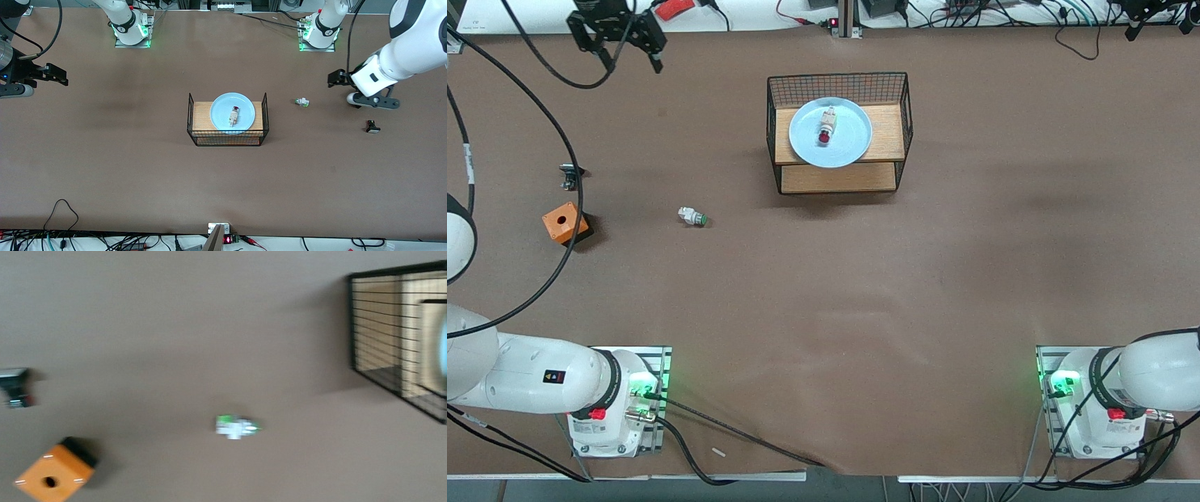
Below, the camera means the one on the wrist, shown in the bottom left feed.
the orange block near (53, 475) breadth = 7.4 centimetres
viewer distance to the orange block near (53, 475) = 47.8 centimetres
